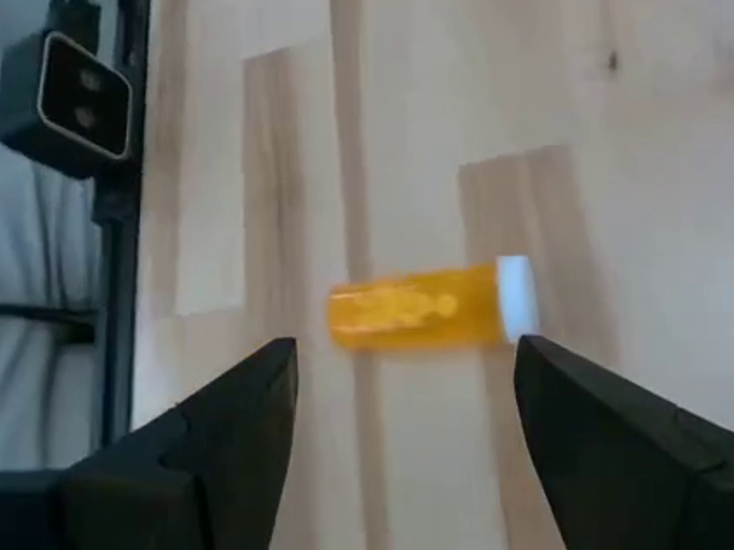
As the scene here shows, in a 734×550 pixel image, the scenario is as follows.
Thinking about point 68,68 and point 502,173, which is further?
point 68,68

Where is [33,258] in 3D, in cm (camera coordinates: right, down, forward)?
(-33.7, -1.7, 55.3)

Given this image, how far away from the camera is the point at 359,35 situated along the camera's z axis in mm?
227

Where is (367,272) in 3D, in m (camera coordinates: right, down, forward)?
(0.000, -0.001, 0.202)

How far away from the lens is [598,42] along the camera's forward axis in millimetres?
190

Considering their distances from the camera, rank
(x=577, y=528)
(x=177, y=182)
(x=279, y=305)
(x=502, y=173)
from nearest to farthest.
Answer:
1. (x=577, y=528)
2. (x=502, y=173)
3. (x=279, y=305)
4. (x=177, y=182)

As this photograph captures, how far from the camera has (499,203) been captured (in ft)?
0.625

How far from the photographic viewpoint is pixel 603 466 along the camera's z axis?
75 millimetres

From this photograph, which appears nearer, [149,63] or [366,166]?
[366,166]

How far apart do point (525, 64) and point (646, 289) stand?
0.293 ft

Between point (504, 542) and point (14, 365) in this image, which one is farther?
point (14, 365)

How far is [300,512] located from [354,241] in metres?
0.097

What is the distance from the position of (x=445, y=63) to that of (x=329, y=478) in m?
0.157

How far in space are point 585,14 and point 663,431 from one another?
172mm

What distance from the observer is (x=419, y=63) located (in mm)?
214

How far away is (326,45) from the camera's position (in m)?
0.232

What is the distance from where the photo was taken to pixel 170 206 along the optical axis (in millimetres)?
243

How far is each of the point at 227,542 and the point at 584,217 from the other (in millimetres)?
151

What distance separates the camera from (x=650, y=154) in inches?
6.94

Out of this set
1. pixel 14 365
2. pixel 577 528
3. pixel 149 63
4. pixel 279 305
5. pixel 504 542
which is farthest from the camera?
pixel 14 365

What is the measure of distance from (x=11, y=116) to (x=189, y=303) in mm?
101

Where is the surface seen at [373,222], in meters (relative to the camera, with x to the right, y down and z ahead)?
(0.002, -0.020, 0.206)

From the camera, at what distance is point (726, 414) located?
0.155 m
